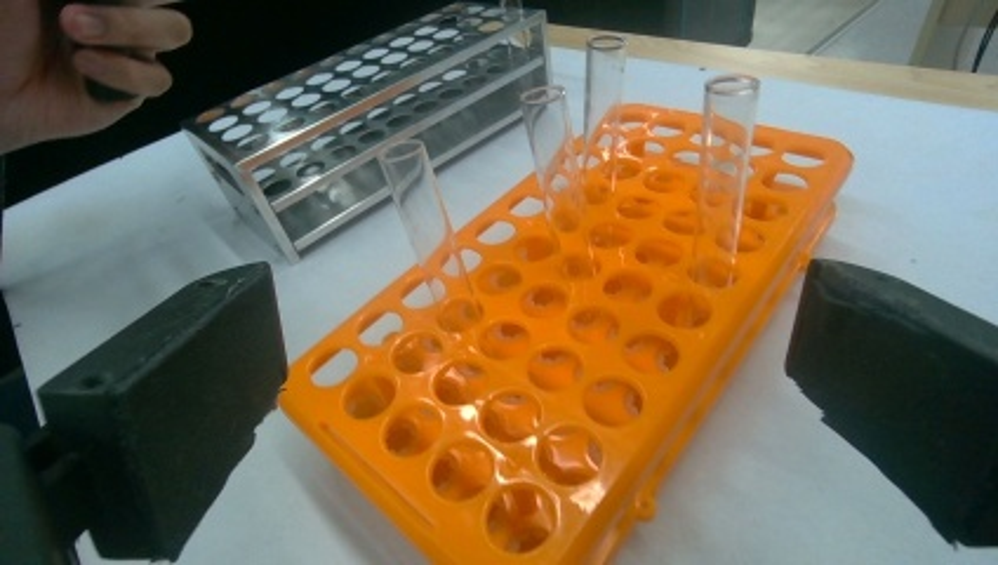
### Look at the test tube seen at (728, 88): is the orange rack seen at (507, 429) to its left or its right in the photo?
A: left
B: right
A

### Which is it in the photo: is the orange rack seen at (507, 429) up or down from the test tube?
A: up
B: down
B

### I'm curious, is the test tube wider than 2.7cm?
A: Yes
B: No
B

